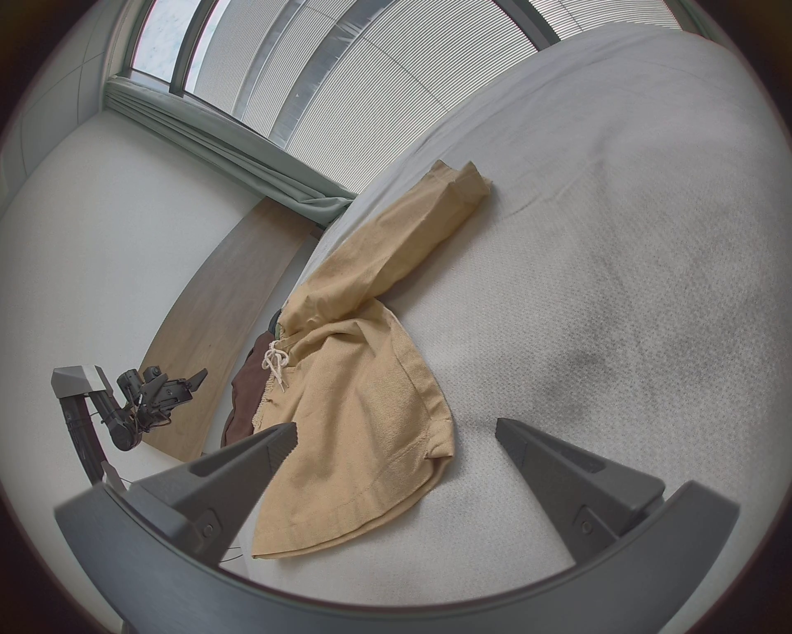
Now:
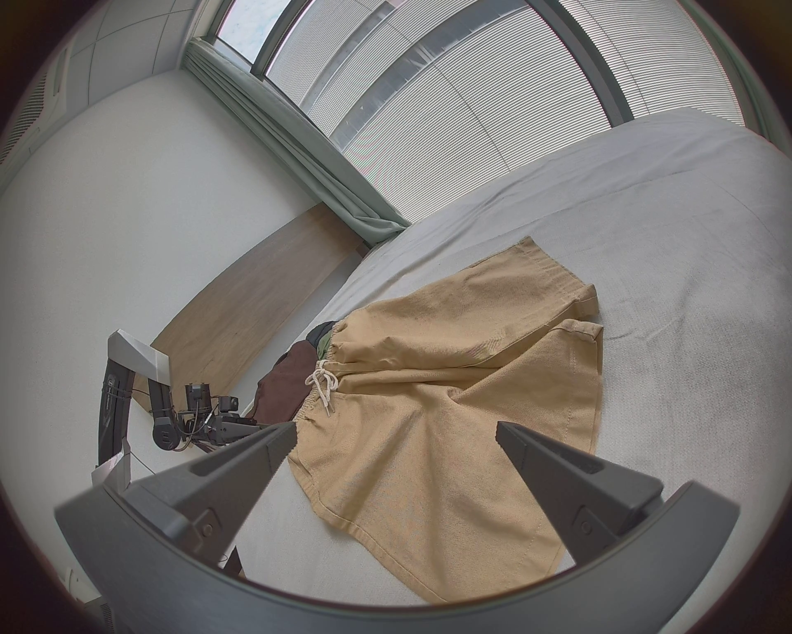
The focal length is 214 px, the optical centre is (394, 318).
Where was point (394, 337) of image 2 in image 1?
[311, 294]
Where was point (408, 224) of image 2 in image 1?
[355, 195]
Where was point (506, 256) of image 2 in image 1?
[418, 185]
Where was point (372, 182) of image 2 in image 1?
[309, 163]
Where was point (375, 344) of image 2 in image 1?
[299, 307]
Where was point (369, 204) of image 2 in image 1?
[311, 185]
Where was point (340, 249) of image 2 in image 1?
[293, 237]
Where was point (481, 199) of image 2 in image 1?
[413, 149]
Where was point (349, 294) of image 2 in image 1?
[306, 277]
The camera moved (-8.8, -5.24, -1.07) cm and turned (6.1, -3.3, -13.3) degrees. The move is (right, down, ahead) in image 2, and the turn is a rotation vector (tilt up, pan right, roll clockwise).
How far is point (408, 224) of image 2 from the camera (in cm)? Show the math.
Match in image 1: (355, 195)
Lens distortion: too large to triangulate
Depth ≈ 123.3 cm
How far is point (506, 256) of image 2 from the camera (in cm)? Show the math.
Match in image 1: (418, 185)
Lens distortion: too large to triangulate
Depth ≈ 32.4 cm
